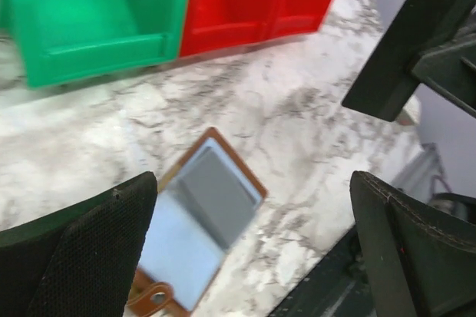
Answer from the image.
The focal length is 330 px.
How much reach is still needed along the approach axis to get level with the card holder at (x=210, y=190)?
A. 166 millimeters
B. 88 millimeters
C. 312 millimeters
B.
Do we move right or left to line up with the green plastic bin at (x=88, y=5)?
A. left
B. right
A.
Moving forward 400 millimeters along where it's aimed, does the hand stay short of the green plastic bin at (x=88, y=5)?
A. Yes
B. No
B.
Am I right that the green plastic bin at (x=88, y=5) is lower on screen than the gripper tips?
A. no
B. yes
A.
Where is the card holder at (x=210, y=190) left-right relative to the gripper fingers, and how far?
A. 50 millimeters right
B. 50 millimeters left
B.
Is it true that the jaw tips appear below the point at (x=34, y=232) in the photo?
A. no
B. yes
A.
